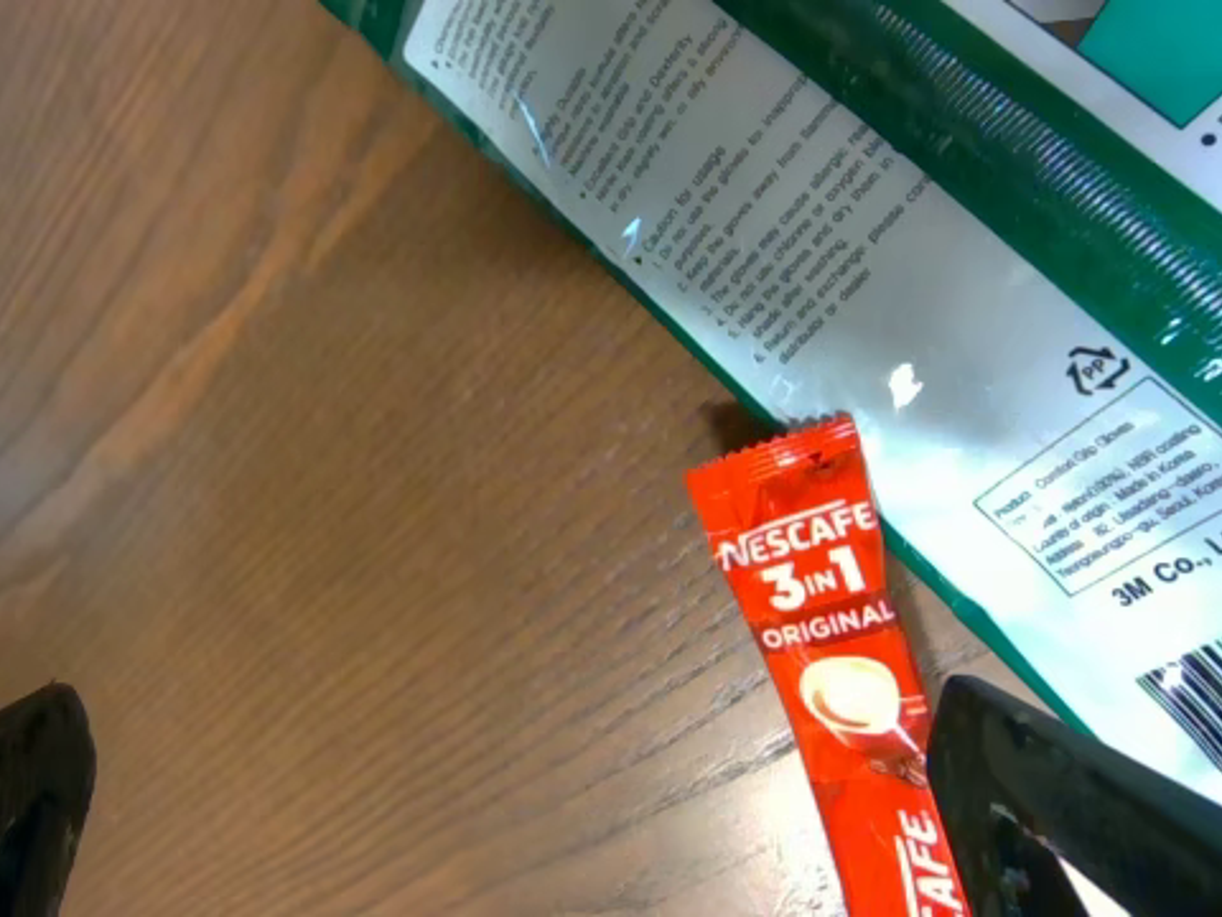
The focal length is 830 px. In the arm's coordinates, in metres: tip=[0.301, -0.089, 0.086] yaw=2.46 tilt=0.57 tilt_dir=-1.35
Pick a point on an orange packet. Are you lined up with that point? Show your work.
Orange packet: at (785, 495)
Going straight down, the gripper lands at: (699, 579)
Offset right in the image ≈ 0.019 m
Offset up in the image ≈ 0.022 m
Image right, in the arm's axes = (cos(yaw), sin(yaw)) = (cos(2.46), sin(2.46)) = (-0.777, 0.630)
Image up, in the arm's axes = (-sin(yaw), cos(yaw)) = (-0.630, -0.777)
Move = offset right · image right + offset up · image up = 0.019 · (-0.777, 0.630) + 0.022 · (-0.630, -0.777) = (-0.029, -0.005) m
Target = tip + move = (0.301, -0.089) + (-0.029, -0.005) = (0.272, -0.094) m
Distance to move = √((-0.029)² + (-0.005)²) = 0.029 m
Lined up (within 0.02 m)? 0.029 ≥ 0.02, so no
